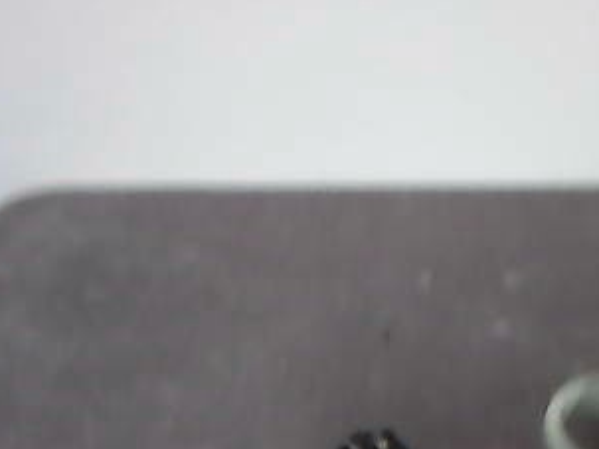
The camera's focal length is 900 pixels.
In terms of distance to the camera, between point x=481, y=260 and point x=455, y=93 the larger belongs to point x=455, y=93.
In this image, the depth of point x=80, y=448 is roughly 19 inches.
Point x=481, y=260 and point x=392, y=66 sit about 8 inches from each other.
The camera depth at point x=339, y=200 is 31 inches.
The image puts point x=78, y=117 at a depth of 33 inches.
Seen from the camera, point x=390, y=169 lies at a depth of 33 inches.
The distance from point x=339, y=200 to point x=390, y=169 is 3 inches.
